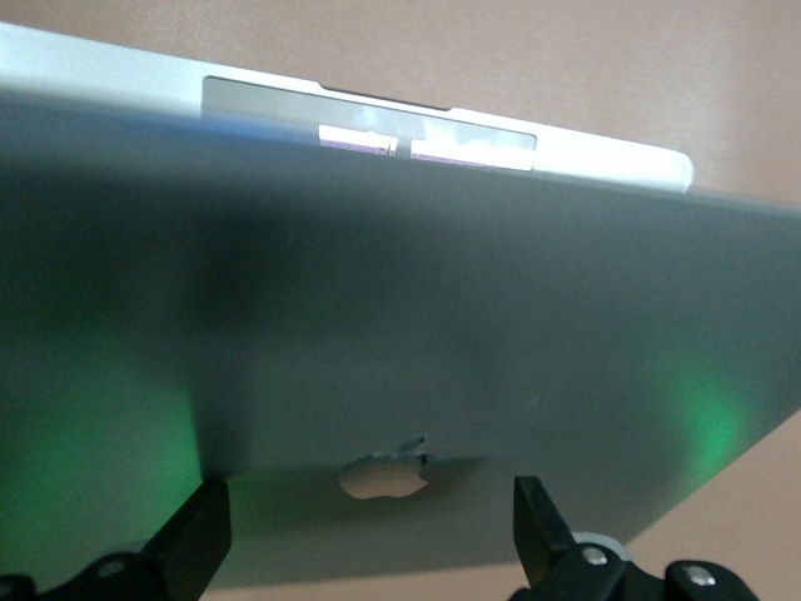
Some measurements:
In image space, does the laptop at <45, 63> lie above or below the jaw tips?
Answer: above
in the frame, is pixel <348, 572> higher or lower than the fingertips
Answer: lower
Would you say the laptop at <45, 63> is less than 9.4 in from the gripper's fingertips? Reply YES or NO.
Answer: YES
